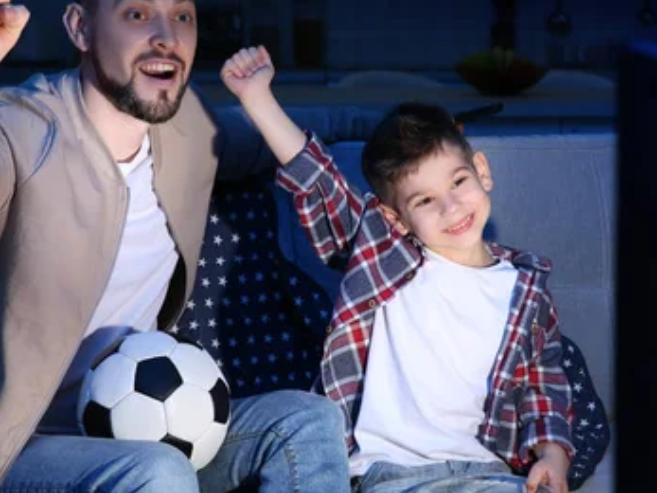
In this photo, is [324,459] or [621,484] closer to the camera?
[621,484]

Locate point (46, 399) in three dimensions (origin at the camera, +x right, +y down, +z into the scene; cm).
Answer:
(-37, 20, 199)

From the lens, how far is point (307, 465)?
6.58 feet

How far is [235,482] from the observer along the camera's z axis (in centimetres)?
210

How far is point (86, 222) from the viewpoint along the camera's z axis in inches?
81.5

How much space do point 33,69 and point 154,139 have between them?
257cm

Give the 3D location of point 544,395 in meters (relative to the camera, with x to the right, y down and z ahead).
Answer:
(0.32, 0.22, 2.18)

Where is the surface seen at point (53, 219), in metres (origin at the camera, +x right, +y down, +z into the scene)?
(-0.37, -0.04, 2.04)

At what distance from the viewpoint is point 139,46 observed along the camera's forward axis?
219cm

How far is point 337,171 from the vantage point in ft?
7.29

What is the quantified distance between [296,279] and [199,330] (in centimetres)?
18

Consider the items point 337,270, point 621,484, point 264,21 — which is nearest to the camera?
point 621,484

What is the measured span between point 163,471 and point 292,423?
238mm

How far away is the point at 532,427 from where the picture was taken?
2.16 meters

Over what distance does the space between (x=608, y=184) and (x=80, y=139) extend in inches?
38.9

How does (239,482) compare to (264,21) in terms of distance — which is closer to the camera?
(239,482)

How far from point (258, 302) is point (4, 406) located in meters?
0.56

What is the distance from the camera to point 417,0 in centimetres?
509

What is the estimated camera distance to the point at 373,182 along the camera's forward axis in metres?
2.21

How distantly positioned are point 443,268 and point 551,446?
1.00 ft

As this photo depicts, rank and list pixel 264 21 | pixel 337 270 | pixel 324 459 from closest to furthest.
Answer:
pixel 324 459 → pixel 337 270 → pixel 264 21

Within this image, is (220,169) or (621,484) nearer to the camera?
(621,484)

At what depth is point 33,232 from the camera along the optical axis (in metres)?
2.02
